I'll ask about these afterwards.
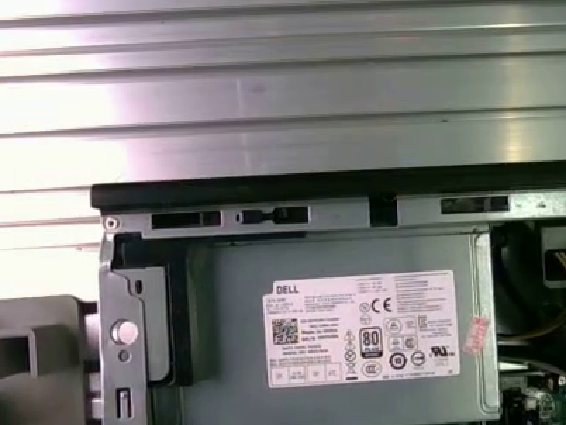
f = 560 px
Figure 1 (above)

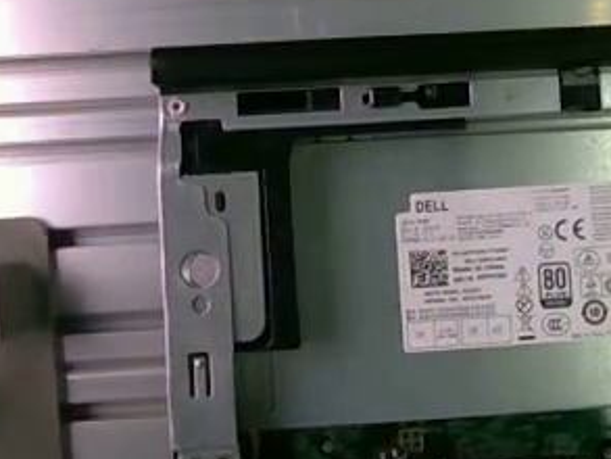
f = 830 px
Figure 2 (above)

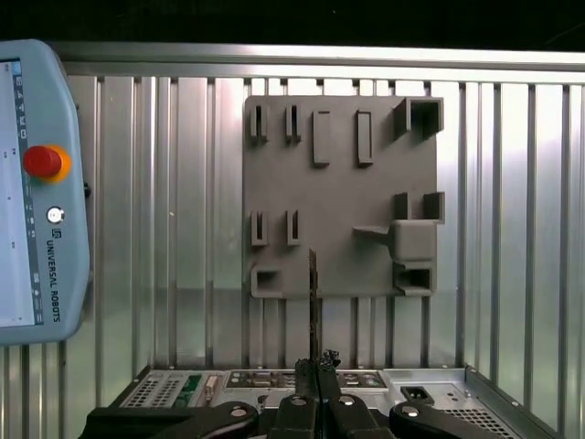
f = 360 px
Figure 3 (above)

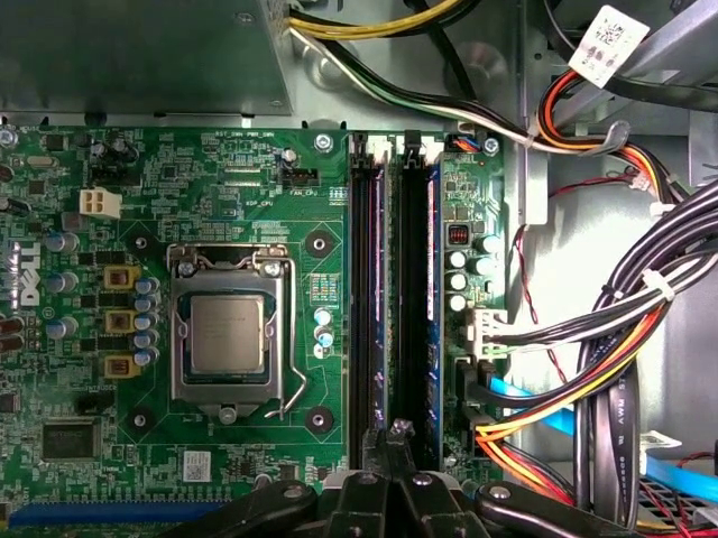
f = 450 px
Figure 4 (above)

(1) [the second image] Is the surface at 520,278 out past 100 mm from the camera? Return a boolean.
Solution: true
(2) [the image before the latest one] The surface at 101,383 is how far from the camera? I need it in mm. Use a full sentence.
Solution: The surface at 101,383 lies at roughly 391 mm from the camera.
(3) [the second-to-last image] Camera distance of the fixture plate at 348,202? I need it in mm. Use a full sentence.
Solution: Looking through the camera, the fixture plate at 348,202 is about 389 mm away.
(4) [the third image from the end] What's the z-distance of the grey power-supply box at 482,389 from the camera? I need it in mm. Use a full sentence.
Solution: The distance between the lens and the grey power-supply box at 482,389 is 225 mm.
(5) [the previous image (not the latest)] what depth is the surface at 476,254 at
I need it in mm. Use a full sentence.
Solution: The surface at 476,254 appears at a camera distance of 401 mm.
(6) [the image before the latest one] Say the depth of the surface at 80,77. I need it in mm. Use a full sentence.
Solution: The distance from the camera to the surface at 80,77 comes out to 385 mm.
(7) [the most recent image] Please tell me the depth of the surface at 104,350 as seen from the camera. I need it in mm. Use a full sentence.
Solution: The z-distance from the camera to the surface at 104,350 is 186 mm.
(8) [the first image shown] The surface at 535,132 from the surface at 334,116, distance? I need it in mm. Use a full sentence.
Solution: As the crow flies, the surface at 535,132 to the surface at 334,116 is 141 mm.
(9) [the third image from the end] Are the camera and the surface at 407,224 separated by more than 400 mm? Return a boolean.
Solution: false
